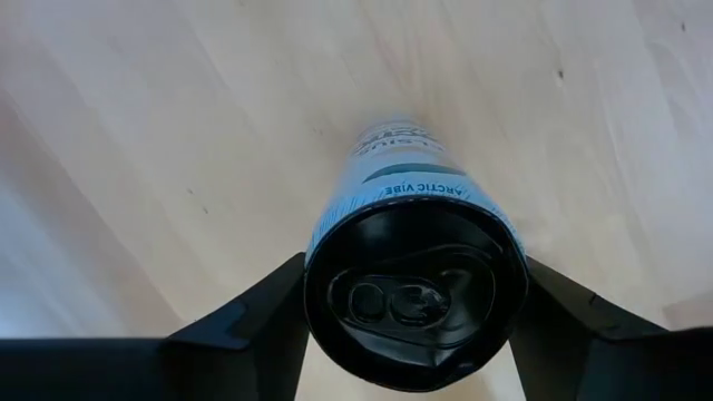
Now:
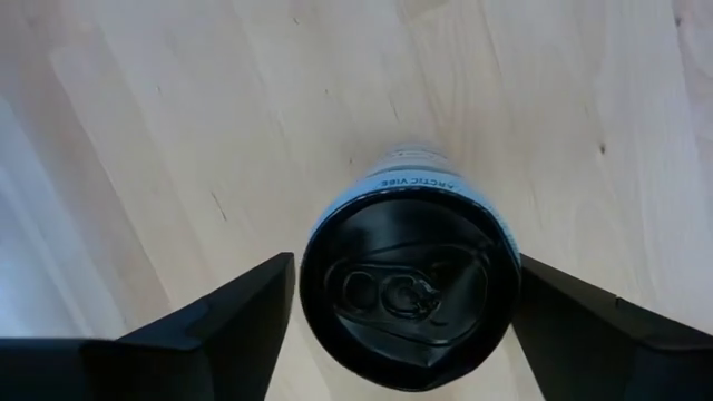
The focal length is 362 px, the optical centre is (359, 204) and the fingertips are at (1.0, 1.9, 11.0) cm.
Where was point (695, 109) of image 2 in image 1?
[649, 19]
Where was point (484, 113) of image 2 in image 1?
[443, 68]
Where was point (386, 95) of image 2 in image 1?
[343, 64]
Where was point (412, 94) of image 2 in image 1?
[369, 59]
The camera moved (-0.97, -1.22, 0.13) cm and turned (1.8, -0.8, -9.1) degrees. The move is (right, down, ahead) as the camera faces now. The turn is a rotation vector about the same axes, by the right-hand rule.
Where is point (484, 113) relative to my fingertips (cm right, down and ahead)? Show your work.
Match in image 1: (443, 68)
Lens distortion: small
With the camera's turn undone = (443, 68) rotated by (-1.8, 0.8, 9.1) degrees = (467, 96)
Shift in x = 467 − 484 = -17 px
Pixels from centre = 467 − 359 = 108 px
Depth = (focal length × move right − pixels from centre × move ahead) ÷ shift = (362 × (-0.97) − 108 × 0.13) ÷ (-17) = (-351.14 − 14.04) ÷ (-17) = -365.18 ÷ (-17) = 21.5 cm
Right of the camera = (x − centre x) × depth ÷ focal length = (484 − 359) × 21.5 ÷ 362 = 7.4 cm
Down from the camera = (y − centre y) × depth ÷ focal length = (113 − 204) × 21.5 ÷ 362 = -5.4 cm
From the fingertips = (right, down, depth) − fingertips = (7.4, -5.4, 21.5) − (1.0, 1.9, 11.0) = (6.4, -7.3, 10.5) cm
Is that point where the fingertips would close? no
